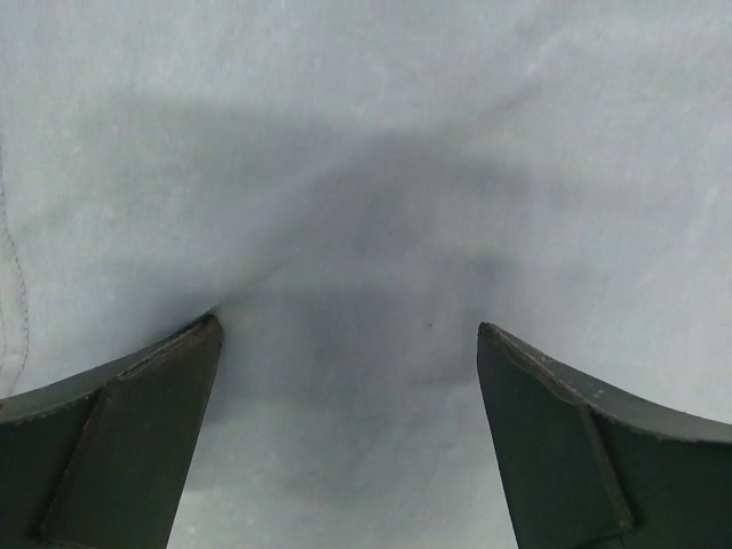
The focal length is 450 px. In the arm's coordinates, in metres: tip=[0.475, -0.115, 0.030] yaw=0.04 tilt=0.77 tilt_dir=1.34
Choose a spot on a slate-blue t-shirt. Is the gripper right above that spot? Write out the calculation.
Slate-blue t-shirt: at (376, 137)
Spot straight below the gripper: (339, 321)
Gap right in the image ≈ 0.013 m
Gap up in the image ≈ 0.065 m
Image right, in the arm's axes = (cos(yaw), sin(yaw)) = (cos(0.04), sin(0.04)) = (0.999, 0.040)
Image up, in the arm's axes = (-sin(yaw), cos(yaw)) = (-0.040, 0.999)
Move = gap right × image right + gap up × image up = 0.013 × (0.999, 0.040) + 0.065 × (-0.040, 0.999) = (0.010, 0.065) m
Target = tip + move = (0.475, -0.115) + (0.010, 0.065) = (0.485, -0.050) m
Length of the move = √(0.010² + 0.065²) = 0.066 m
Lined up (within 0.02 m)? 0.066 ≥ 0.02, so no
